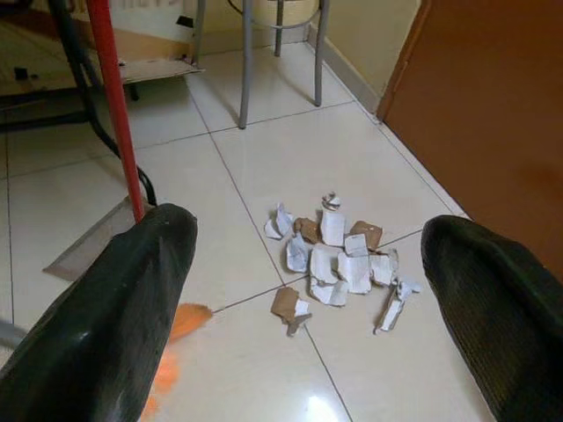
Check whether the distance from the camera to the spot at pixel (162, 252) exceeds 100 mm. Write 1 for yes and 0 for no. Answer: 0
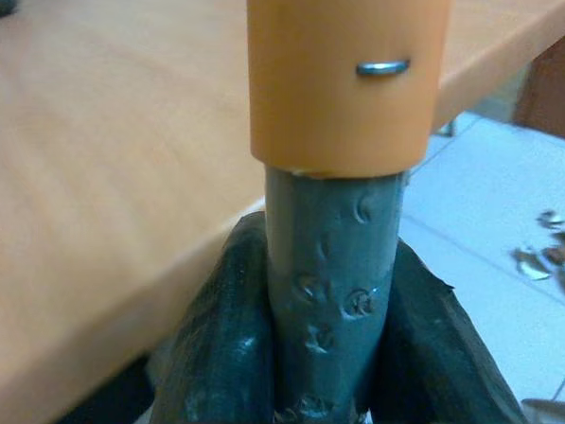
Check whether the distance from the camera to the spot at pixel (4, 182) exceeds 200 mm. Write 1 for yes and 0 for no. Answer: 0
